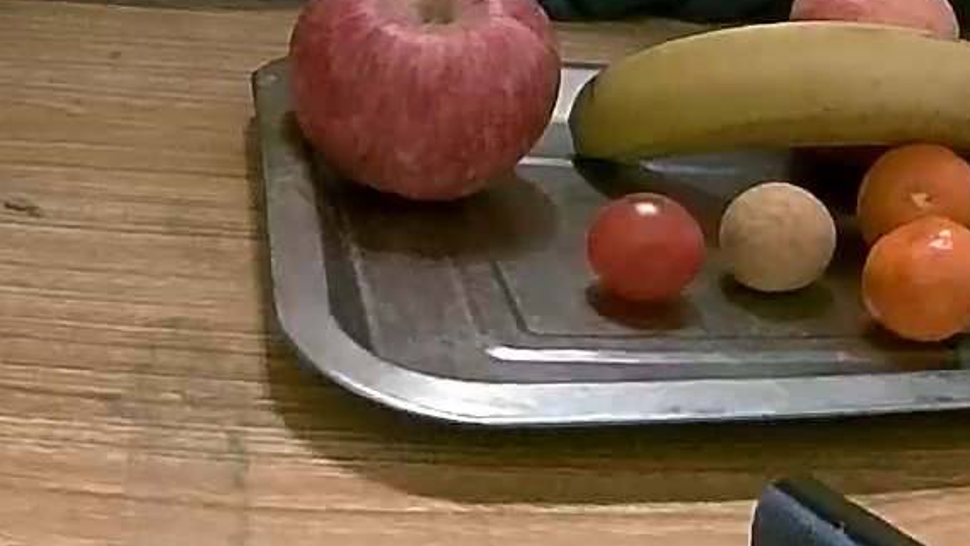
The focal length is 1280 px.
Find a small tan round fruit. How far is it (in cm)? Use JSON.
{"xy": [774, 232], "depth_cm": 27.8}
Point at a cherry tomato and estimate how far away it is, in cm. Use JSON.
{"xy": [643, 241], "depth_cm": 27.0}
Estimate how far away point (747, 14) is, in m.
0.525
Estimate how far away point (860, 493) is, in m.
0.212
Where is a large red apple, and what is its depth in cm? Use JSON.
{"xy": [425, 72], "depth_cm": 28.8}
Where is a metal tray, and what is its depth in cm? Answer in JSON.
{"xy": [462, 311], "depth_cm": 26.8}
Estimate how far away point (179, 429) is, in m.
0.217
